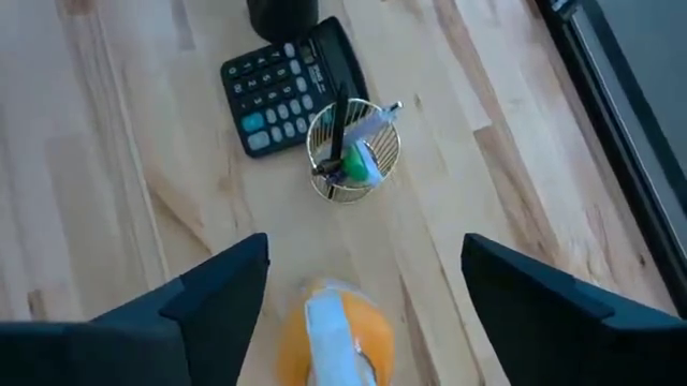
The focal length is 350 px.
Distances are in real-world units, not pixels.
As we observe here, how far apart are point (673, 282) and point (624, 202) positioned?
98 millimetres

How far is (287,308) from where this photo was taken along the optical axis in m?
0.37

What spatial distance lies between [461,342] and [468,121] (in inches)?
9.83

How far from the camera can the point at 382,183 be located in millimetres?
395

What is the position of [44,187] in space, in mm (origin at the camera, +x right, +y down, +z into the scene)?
(-319, -7, 371)

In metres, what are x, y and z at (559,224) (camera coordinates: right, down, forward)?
(0.249, 0.035, 0.396)

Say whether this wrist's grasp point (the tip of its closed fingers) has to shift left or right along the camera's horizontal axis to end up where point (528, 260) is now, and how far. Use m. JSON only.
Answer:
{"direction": "right", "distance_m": 0.035}

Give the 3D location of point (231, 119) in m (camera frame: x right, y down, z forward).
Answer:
(-0.125, -0.084, 0.397)

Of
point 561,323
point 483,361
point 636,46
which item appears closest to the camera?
point 561,323

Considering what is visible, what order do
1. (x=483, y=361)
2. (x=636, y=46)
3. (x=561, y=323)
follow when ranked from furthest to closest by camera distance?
1. (x=636, y=46)
2. (x=483, y=361)
3. (x=561, y=323)

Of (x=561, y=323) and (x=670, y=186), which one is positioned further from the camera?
(x=670, y=186)

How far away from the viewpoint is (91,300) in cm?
35.7

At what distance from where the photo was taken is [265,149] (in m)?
0.38

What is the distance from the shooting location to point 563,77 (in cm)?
43.6

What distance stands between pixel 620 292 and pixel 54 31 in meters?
0.71

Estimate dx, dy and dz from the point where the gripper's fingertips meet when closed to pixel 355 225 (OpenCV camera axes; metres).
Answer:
(0.005, 0.016, 0.273)

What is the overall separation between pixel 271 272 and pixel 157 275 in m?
0.12

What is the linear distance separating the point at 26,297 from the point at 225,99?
0.951 feet

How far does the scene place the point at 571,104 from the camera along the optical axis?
431mm

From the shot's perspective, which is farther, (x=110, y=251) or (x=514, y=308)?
(x=110, y=251)

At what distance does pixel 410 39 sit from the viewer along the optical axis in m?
0.43

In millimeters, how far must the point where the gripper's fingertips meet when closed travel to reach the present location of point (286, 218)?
282

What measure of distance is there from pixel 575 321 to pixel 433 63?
0.41 m

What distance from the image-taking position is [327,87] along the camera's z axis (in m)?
0.38

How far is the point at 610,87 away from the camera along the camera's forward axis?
420 mm

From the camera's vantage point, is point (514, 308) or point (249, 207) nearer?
point (514, 308)

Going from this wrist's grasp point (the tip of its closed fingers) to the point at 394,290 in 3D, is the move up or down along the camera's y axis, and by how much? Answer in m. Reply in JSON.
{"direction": "down", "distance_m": 0.084}
